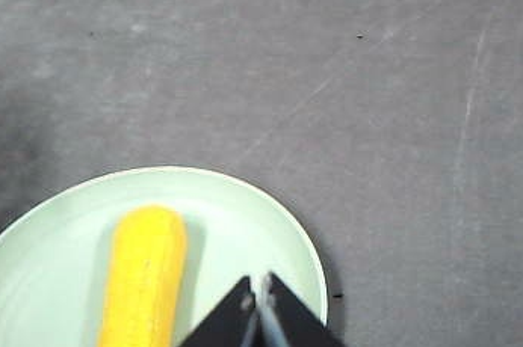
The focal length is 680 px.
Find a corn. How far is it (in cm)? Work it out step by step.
Position in the image: (148, 252)
Opposite edges: (104, 305), (174, 316)
Span in pixels = √((174 - 104)² + (316 - 305)²) = 71 px
True span ≈ 3.6 cm
Depth = focal length · true span / span in pixels = 680 · 3.6 / 71 = 34.5 cm
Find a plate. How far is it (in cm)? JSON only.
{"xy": [17, 343], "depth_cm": 36.8}
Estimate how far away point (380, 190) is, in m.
0.43
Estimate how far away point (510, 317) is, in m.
0.36
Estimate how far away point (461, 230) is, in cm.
40.5
